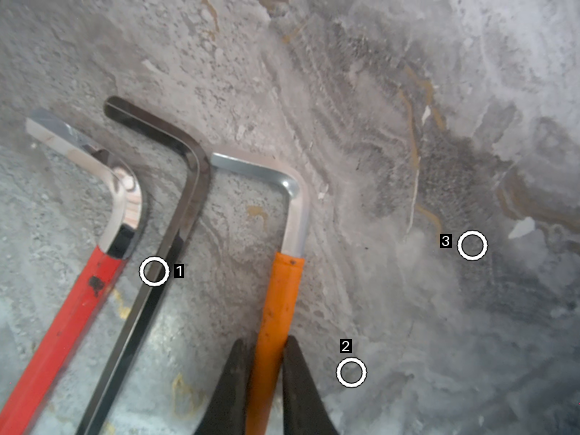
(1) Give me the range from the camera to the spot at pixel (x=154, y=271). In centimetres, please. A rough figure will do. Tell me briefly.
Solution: 9 centimeters, roughly.
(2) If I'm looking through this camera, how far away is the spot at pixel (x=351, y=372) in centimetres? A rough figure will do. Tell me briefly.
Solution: Approximately 11 centimeters.
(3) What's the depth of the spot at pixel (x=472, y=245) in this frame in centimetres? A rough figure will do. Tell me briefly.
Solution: It's about 11 centimeters away.
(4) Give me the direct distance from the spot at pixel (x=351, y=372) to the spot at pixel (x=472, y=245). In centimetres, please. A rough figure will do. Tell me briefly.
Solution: Roughly 7 centimeters.
